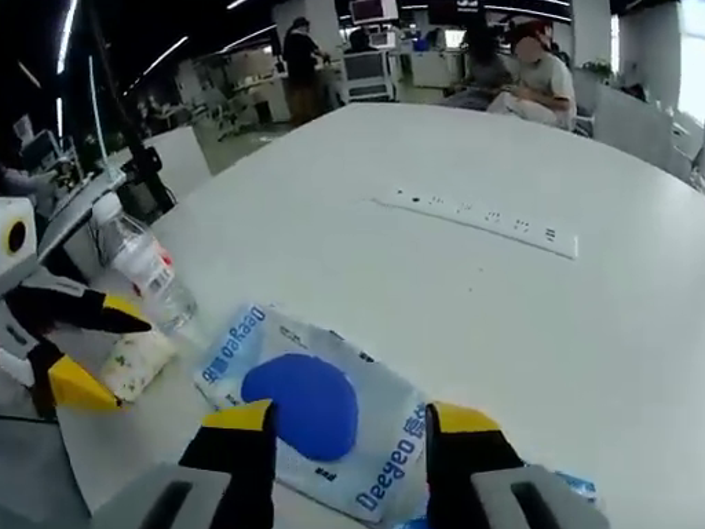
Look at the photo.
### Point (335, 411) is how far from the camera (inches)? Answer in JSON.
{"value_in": 7.9}

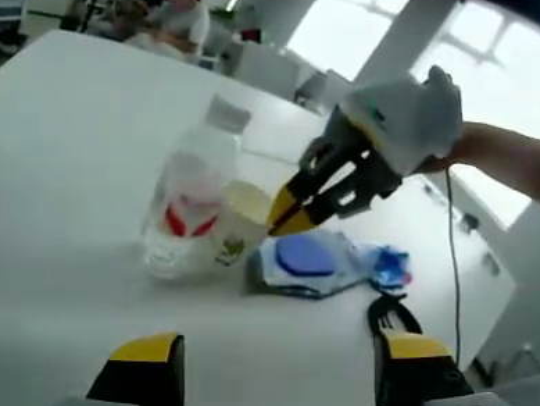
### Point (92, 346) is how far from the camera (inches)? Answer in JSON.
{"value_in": 7.0}

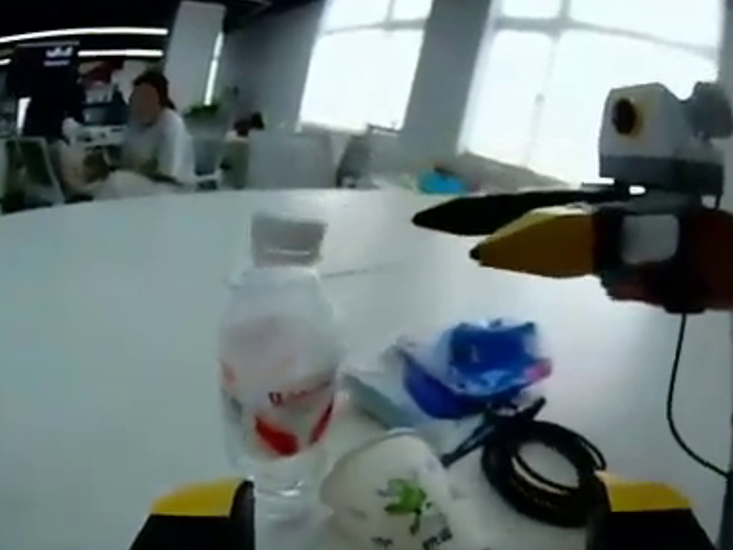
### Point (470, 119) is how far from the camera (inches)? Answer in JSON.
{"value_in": 113.6}

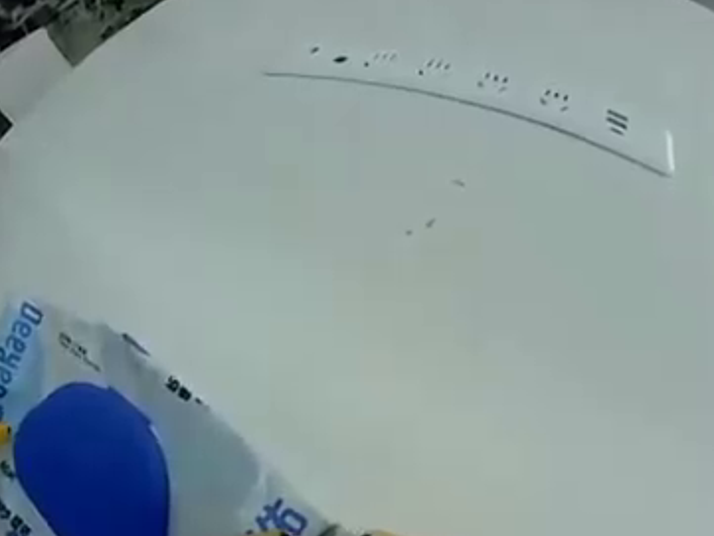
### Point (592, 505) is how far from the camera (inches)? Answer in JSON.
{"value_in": 4.5}

